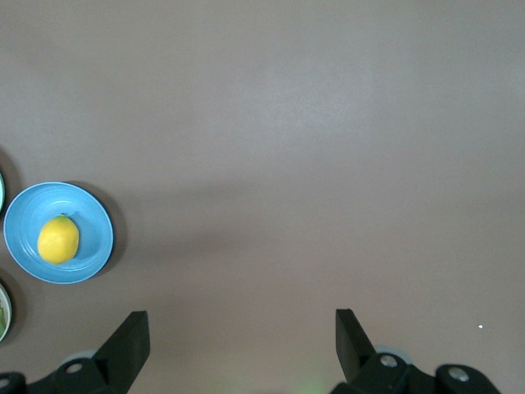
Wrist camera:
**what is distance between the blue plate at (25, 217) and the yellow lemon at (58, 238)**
About 10.8 cm.

